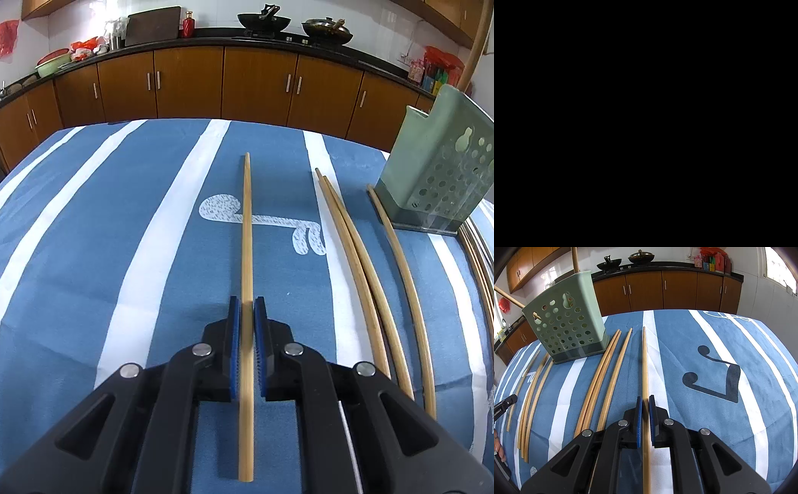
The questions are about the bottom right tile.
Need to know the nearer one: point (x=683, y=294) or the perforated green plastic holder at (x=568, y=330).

perforated green plastic holder at (x=568, y=330)

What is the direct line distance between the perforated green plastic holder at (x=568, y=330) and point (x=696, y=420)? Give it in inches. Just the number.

8.6

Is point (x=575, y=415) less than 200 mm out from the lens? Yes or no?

Yes.

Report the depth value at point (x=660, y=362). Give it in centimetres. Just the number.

16.9

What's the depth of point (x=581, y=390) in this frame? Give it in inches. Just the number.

5.8

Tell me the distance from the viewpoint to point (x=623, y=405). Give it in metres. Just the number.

0.129

